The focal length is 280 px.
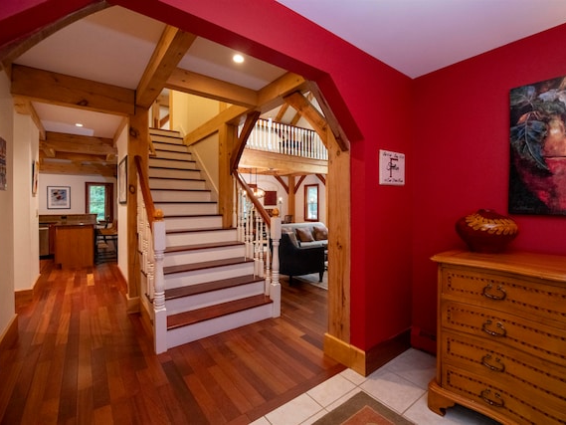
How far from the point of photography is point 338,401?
174cm

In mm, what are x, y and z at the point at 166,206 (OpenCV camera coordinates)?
(-1635, -84, 3974)

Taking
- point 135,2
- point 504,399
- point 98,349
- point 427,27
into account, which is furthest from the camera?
point 98,349

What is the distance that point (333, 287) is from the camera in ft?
7.28

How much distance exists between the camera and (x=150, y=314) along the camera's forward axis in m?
2.68

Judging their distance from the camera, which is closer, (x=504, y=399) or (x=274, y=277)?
(x=504, y=399)

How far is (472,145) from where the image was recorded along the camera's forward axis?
6.56 feet

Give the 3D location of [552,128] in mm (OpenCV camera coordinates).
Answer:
(1642, -509, 1621)

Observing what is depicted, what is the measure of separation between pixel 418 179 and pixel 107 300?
13.0 ft

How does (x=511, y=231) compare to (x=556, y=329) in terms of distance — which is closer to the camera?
(x=556, y=329)

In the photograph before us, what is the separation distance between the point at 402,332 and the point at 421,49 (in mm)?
2187

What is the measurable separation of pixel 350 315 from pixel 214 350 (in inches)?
47.9

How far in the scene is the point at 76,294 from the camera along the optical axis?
3.94 meters

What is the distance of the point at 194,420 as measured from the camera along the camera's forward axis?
163 cm

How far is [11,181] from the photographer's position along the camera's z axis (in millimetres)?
2683

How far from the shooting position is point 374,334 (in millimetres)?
2070

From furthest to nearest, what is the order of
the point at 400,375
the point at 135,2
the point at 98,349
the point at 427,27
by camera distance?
the point at 98,349 → the point at 400,375 → the point at 427,27 → the point at 135,2

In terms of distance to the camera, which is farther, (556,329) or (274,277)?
(274,277)

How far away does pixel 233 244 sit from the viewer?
3.59 meters

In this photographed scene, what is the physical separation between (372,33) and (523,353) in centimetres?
197

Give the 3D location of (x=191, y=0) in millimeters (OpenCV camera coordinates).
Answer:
(-377, -878, 1162)

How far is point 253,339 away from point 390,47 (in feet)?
8.58

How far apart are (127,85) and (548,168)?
3780mm
